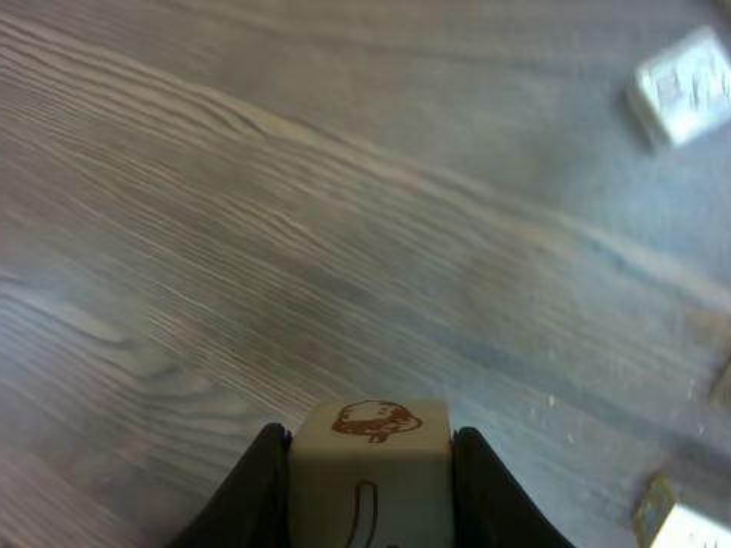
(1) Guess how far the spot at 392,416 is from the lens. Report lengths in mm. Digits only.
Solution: 101
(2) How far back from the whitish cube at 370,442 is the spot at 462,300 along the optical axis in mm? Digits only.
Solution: 156
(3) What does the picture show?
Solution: A dark gripper holds a pale block with brown drawings on it above a greyish wood-grain surface, with other small blocks near the right edge.
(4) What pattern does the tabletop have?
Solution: Wavy wood grain.
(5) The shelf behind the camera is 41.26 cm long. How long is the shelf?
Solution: The shelf is 41.26 cm long.
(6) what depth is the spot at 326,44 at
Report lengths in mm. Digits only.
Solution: 254
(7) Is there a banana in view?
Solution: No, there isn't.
